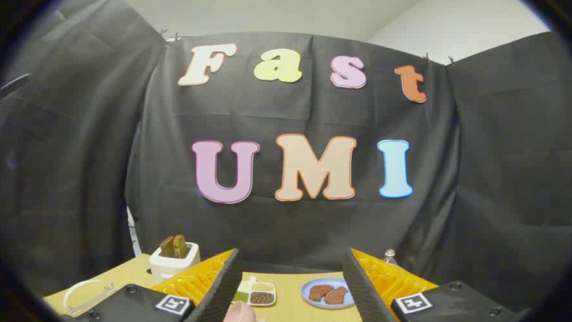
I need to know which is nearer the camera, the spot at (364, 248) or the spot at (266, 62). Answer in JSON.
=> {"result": "spot at (364, 248)"}
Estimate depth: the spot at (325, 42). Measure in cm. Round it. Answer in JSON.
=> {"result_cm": 106}
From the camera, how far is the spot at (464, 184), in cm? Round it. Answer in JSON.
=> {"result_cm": 81}
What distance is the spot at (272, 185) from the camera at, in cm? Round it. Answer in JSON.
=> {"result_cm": 92}
